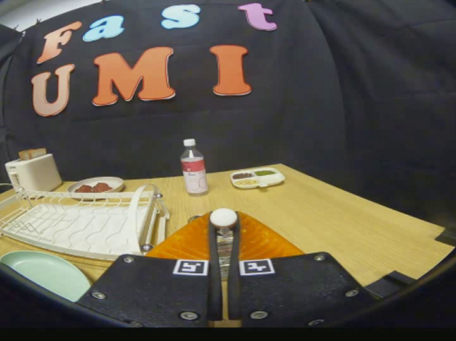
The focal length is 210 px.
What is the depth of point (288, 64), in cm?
79.7
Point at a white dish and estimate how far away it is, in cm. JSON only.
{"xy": [264, 180], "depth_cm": 57.2}
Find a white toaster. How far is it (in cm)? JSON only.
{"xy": [42, 179], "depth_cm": 49.6}
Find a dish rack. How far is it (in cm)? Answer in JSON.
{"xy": [87, 225], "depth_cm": 33.1}
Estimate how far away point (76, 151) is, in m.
0.712
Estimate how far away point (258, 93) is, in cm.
78.4
